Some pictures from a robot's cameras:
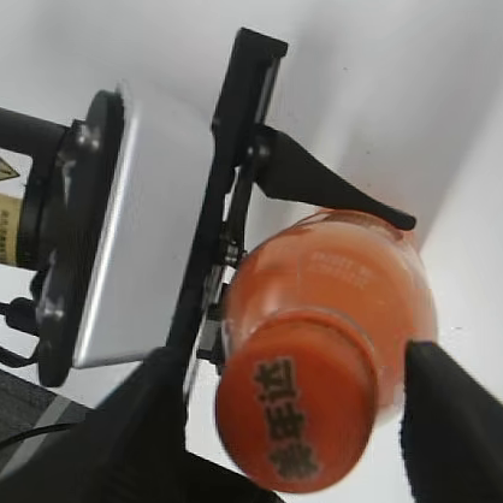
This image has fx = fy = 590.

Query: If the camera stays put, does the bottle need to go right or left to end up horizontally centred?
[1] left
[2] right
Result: [1] left
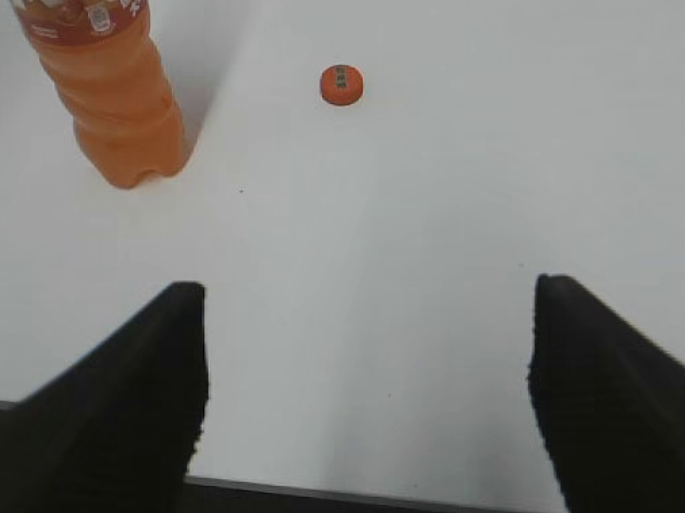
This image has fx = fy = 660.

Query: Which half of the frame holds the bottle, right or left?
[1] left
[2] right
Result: [1] left
